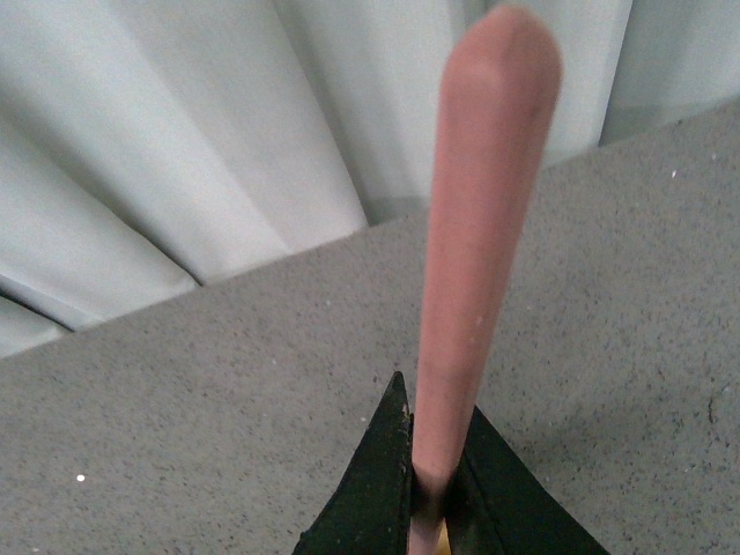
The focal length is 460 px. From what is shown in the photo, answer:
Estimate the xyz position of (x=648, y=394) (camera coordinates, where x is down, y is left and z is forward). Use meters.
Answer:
(0.072, -0.179, 0.295)

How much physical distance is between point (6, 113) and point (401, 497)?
0.339 meters

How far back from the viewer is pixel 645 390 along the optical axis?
0.296m

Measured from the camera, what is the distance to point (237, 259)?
1.404 ft

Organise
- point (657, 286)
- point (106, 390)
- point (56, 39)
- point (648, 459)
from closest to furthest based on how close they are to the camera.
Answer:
point (56, 39) < point (648, 459) < point (657, 286) < point (106, 390)

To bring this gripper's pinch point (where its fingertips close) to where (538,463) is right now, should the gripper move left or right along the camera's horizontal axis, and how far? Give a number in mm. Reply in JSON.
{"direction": "right", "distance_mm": 99}

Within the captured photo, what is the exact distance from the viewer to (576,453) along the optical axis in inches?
11.38

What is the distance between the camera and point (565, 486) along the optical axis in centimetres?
28.3

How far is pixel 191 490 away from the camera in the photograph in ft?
1.118

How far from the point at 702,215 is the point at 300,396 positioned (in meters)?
0.333

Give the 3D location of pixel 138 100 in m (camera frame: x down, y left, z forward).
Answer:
(-0.109, 0.138, 0.271)

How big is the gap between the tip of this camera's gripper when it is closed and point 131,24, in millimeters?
236

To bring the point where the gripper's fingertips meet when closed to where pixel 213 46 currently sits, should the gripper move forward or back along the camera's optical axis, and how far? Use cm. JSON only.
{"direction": "forward", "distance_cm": 14.6}

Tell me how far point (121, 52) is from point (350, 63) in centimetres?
13.8

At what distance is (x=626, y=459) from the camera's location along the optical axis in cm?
28.1

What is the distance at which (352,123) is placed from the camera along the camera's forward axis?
0.355m

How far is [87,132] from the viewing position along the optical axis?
0.988 ft

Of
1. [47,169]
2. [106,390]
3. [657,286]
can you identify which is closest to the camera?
[47,169]

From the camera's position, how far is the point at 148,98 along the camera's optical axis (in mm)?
269

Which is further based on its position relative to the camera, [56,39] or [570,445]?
[570,445]

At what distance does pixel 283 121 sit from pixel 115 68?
0.323ft

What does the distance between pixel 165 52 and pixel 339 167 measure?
0.489ft

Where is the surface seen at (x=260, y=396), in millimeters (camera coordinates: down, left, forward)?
(89, 87, 363)

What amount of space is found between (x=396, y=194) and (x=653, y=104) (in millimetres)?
253

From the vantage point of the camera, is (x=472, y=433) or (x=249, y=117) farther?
(x=249, y=117)

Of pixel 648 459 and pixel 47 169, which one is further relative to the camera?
pixel 47 169

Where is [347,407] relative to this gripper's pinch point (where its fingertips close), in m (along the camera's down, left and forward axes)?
(0.070, 0.025, 0.241)
